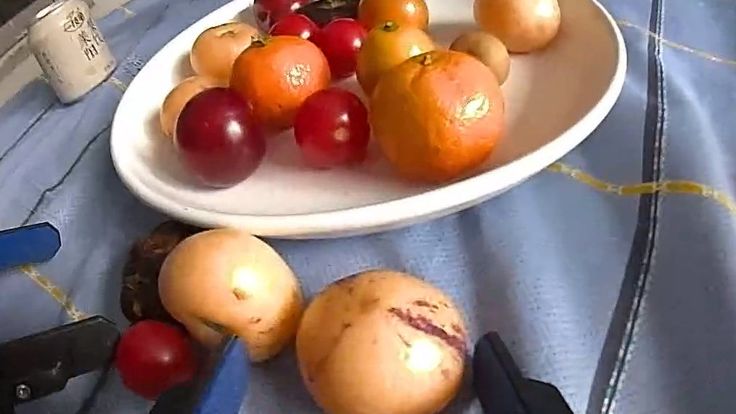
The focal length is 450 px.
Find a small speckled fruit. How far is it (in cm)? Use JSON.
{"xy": [379, 338], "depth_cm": 10.1}
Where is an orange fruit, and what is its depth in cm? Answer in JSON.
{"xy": [436, 108], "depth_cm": 13.6}
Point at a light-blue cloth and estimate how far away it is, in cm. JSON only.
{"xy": [629, 285], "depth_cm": 12.8}
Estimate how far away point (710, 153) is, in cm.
14.3
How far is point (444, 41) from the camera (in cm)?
23.5
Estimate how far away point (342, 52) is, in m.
0.21
